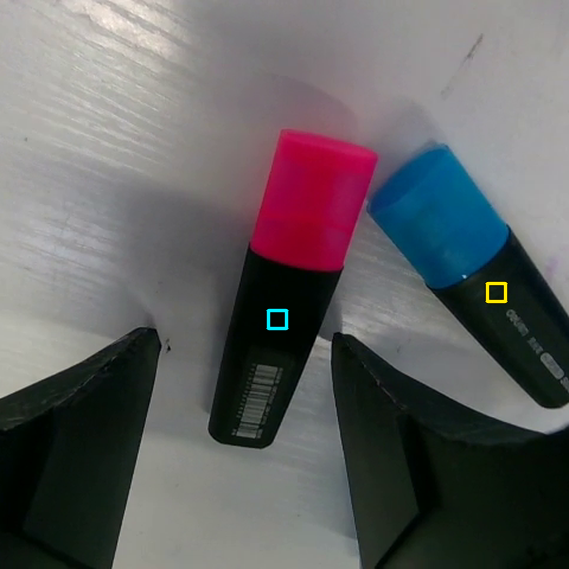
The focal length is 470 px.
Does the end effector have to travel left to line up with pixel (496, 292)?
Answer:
no
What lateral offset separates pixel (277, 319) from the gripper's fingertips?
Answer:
1.1 centimetres to the right
